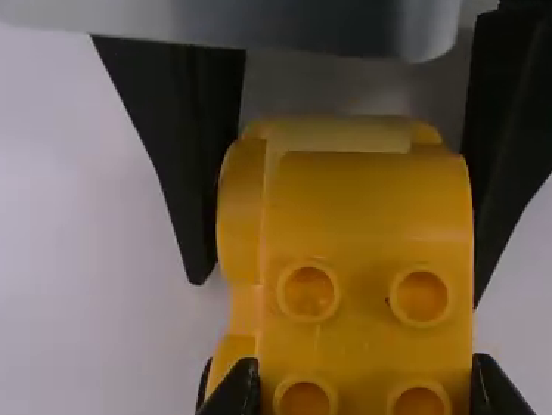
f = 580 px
> Camera distance of the curved yellow block near (368,207)?
88 millimeters
> Camera distance of pixel (340,266)?
86 millimeters
> Camera distance of pixel (353,244)?
86 millimeters
> Camera distance of pixel (90,64)?
178 millimeters
> Camera distance of pixel (322,129)?
130 millimeters
> Camera distance of pixel (546,299)?
149 millimeters
